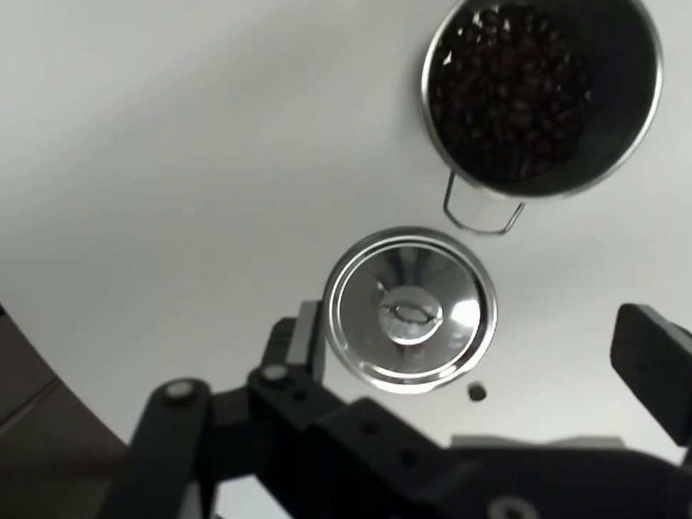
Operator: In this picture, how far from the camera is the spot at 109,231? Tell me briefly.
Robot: The estimated depth of the spot at 109,231 from the camera is 31.4 cm.
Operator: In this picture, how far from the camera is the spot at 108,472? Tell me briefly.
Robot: The estimated depth of the spot at 108,472 from the camera is 126.4 cm.
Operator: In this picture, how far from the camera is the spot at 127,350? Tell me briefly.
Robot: The estimated depth of the spot at 127,350 from the camera is 33.1 cm.
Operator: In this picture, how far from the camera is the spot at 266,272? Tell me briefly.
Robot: The estimated depth of the spot at 266,272 from the camera is 31.4 cm.
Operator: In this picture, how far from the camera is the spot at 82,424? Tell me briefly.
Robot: The estimated depth of the spot at 82,424 from the camera is 124.2 cm.
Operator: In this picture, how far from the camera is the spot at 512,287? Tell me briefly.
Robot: The estimated depth of the spot at 512,287 from the camera is 30.9 cm.
